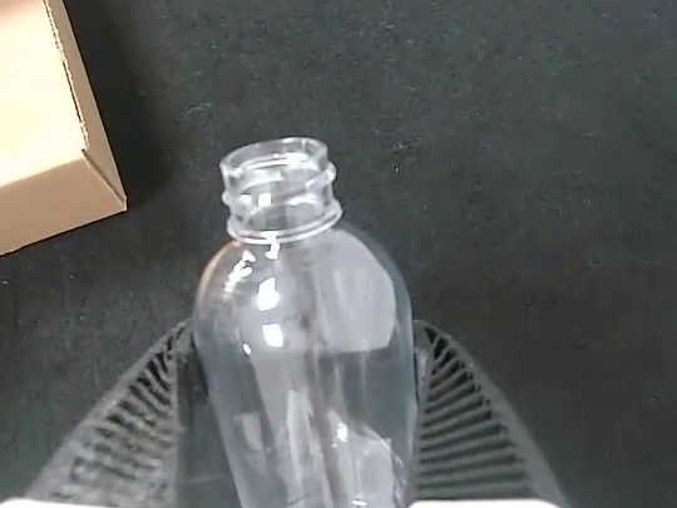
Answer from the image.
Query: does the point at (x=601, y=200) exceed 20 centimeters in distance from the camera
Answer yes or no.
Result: yes
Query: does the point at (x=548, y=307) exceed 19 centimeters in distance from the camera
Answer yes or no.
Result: yes
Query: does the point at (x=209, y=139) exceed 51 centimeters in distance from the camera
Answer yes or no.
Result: no
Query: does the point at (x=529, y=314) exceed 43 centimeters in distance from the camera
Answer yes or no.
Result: no
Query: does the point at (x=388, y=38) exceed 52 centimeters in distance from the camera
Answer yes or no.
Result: no
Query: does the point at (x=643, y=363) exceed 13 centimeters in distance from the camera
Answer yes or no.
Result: yes
